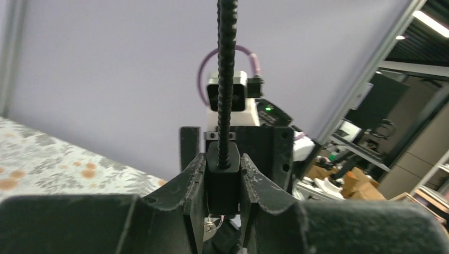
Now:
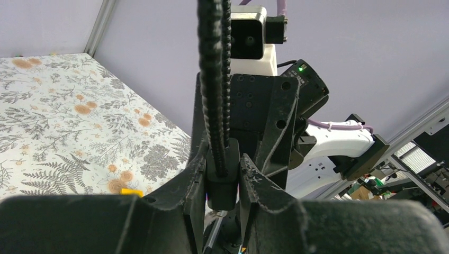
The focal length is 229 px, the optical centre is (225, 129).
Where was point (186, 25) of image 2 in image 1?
[108, 62]
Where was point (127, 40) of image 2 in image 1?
[45, 90]
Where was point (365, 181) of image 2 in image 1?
[317, 161]
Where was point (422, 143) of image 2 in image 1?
[350, 117]
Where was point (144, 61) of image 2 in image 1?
[71, 107]
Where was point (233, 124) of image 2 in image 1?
hidden
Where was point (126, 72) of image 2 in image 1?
[53, 124]
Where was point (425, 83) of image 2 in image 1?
[338, 69]
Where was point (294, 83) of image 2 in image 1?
moved
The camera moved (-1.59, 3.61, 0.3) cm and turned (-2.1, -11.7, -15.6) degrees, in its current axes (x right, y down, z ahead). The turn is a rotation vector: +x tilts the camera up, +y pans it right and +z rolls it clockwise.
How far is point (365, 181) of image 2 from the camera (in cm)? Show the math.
Match in image 1: (317, 161)
Lens distortion: small
Corrected for the turn = (317, 161) rotated by (2.1, 11.7, 15.6) degrees = (363, 188)
Shift in y = 188 - 181 = 7 px, too small to triangulate
Depth ≈ 120.4 cm
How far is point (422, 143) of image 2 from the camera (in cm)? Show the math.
Match in image 1: (350, 117)
Lens distortion: small
Corrected for the turn = (350, 117) rotated by (2.1, 11.7, 15.6) degrees = (418, 152)
Shift in y = 152 - 143 = 9 px, too small to triangulate
Depth ≈ 80.1 cm
